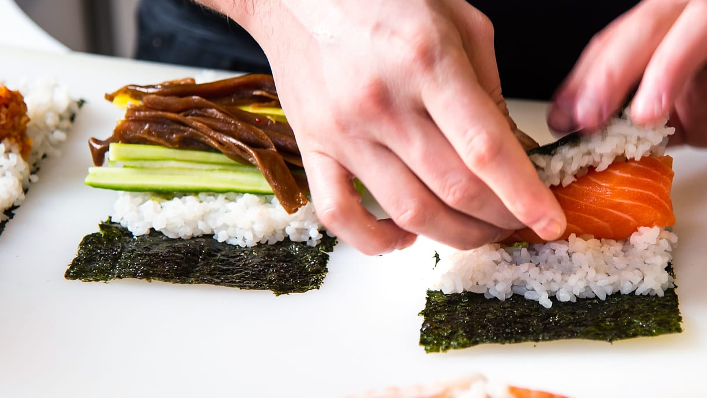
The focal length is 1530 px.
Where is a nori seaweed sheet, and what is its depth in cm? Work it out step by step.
Position in the image: (198, 261)
Edges: (78, 254), (327, 268)
Size in the image = sqrt((327 - 78)**2 + (268 - 254)**2) = 249 px
Physical size ~ 10.3 cm
Depth = focal length * physical size / size in the image = 1530 * 10.3 / 249 = 63.3 cm
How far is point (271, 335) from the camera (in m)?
0.595
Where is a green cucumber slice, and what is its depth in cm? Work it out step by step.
Position in the image: (177, 181)
Edges: (85, 176), (272, 188)
Size in the image = sqrt((272 - 85)**2 + (188 - 176)**2) = 187 px
Physical size ~ 8.1 cm
Depth = focal length * physical size / size in the image = 1530 * 8.1 / 187 = 66.3 cm
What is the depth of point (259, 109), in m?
0.684
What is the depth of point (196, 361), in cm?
58.3
